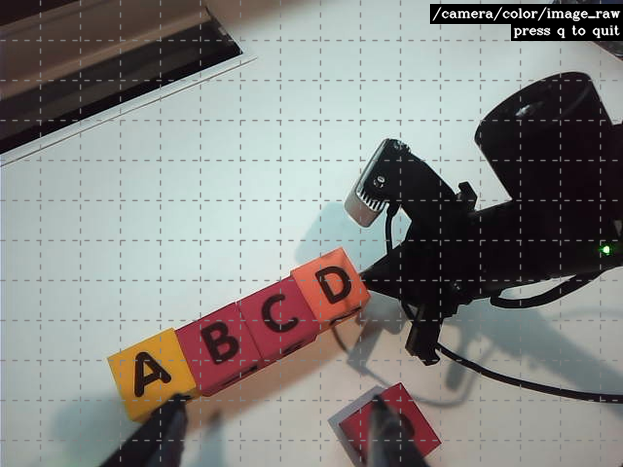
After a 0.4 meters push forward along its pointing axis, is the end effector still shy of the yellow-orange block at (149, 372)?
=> nope
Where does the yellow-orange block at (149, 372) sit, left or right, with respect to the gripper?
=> left
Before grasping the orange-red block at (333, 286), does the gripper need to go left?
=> nope
